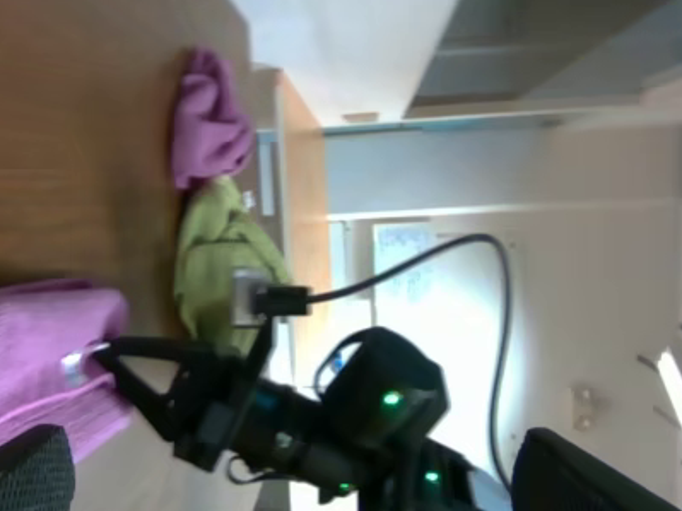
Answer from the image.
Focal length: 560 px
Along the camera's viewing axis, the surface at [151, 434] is 0.47 meters out.
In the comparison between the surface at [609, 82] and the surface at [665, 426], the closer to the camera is the surface at [609, 82].
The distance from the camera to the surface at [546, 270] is 3.56 meters.
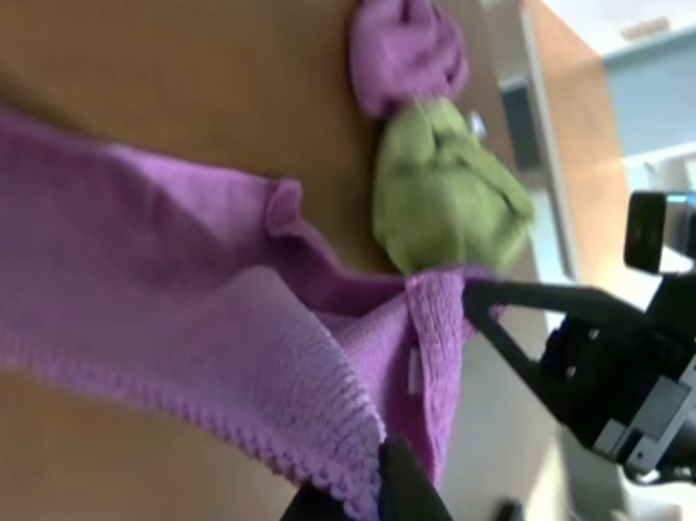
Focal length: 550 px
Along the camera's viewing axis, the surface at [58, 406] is 0.23 meters out.
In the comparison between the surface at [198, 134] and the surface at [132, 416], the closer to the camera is the surface at [132, 416].
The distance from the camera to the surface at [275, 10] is 0.40 meters.
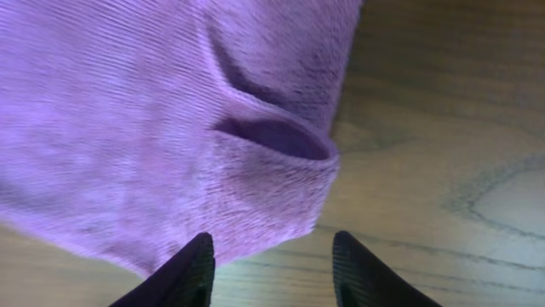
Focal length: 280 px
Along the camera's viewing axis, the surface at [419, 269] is 0.17 meters out.
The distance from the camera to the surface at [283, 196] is 0.14 meters.
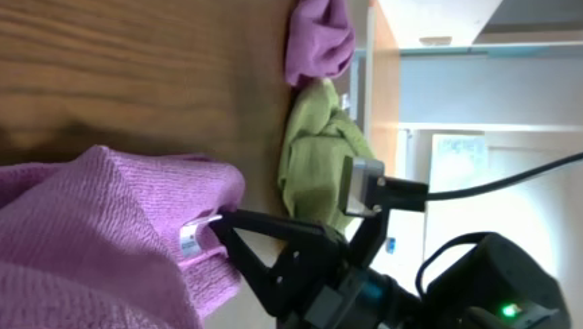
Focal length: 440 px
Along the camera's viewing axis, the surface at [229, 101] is 0.36 meters out.
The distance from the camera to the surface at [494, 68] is 3.11 meters.
